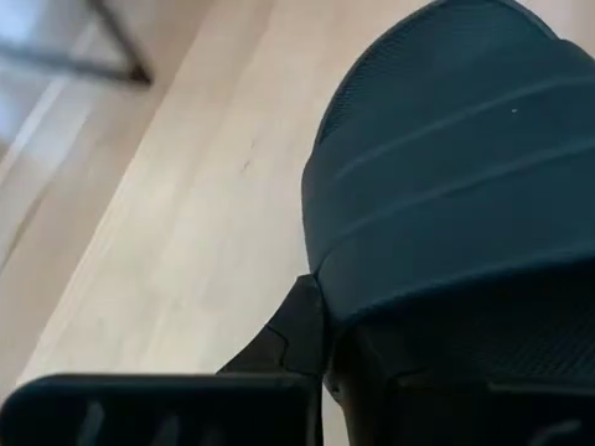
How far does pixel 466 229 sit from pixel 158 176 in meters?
0.204

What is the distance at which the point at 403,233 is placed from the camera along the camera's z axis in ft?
0.314

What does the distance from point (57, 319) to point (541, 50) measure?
25.1cm

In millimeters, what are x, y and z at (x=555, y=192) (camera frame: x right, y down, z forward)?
(57, -7, 91)

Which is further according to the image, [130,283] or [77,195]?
[77,195]

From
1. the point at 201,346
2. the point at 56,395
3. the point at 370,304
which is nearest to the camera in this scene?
the point at 56,395

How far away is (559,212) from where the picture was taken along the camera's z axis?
89mm

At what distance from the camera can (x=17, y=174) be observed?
0.854 feet

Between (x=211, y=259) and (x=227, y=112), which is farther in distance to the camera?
(x=227, y=112)

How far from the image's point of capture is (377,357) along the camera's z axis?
0.064m

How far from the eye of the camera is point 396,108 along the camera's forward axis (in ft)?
0.385

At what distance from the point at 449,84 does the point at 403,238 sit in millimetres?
49

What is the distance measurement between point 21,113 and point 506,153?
0.315 metres

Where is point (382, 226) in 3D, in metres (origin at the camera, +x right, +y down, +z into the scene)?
(0.021, 0.001, 0.099)

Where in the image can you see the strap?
(472, 198)

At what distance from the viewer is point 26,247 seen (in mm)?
239

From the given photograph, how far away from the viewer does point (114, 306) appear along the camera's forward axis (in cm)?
22.0

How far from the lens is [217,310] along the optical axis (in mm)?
214
